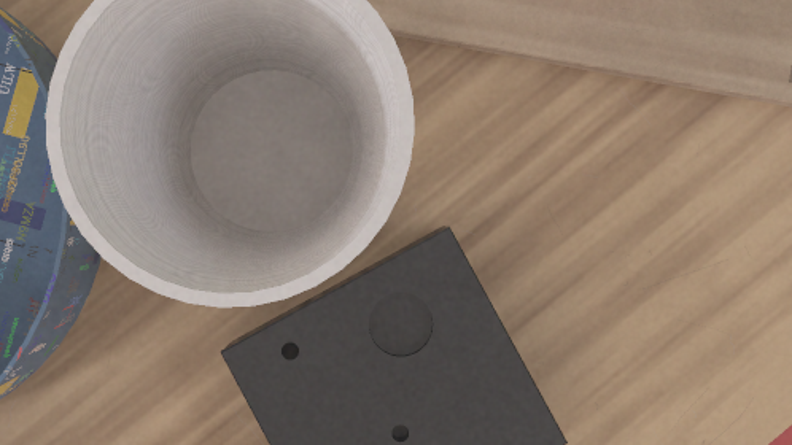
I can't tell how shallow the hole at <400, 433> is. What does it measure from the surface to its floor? Roughly 0.7 centimeters.
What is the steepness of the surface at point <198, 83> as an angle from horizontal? Roughly 84 degrees.
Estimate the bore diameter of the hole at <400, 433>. Roughly 0.5 centimeters.
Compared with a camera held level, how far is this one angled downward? Roughly 89 degrees.
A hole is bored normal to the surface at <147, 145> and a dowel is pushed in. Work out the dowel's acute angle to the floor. Roughly 6 degrees.
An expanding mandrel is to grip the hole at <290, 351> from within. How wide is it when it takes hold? Roughly 0.5 centimeters.
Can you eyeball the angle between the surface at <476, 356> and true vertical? Roughly 90 degrees.
